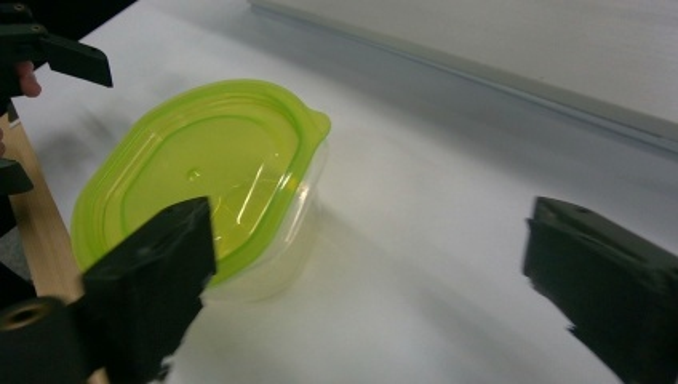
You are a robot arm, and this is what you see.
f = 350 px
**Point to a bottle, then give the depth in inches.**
I can't tell, because I don't see any bottle.

**Locate the tub and estimate the distance from the camera (inches).**
(199, 178), 5.8 in

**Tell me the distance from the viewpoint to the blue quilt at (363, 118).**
I'd need a view that shows the blue quilt, and this one doesn't.

